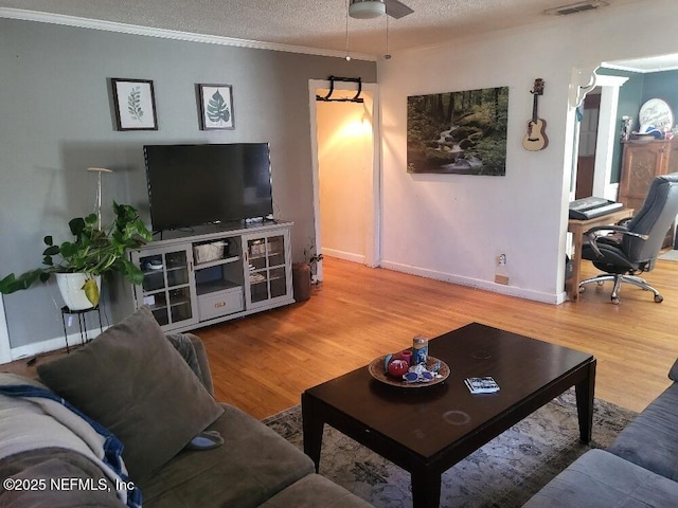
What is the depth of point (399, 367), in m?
2.102
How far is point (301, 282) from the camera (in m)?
4.695
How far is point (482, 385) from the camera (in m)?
2.049
